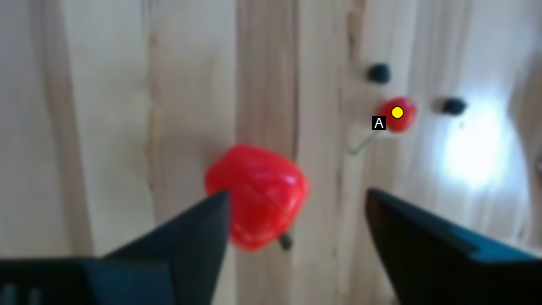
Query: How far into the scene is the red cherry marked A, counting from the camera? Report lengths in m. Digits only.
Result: 0.19
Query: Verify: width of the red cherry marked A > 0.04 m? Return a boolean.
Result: false
